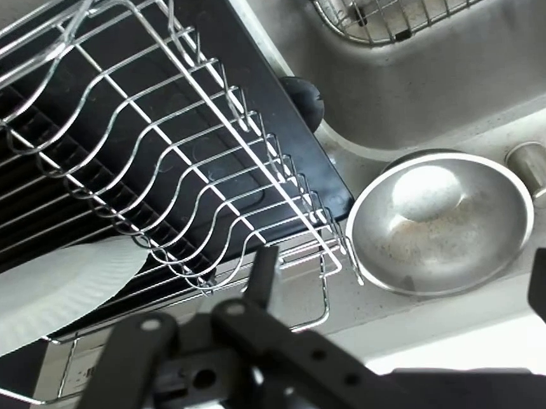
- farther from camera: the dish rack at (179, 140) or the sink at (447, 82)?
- the sink
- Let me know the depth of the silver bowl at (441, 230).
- 559 mm
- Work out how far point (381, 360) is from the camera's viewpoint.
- 521 mm
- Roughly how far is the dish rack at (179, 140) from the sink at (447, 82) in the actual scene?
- 343 mm
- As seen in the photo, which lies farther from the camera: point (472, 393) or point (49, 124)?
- point (49, 124)
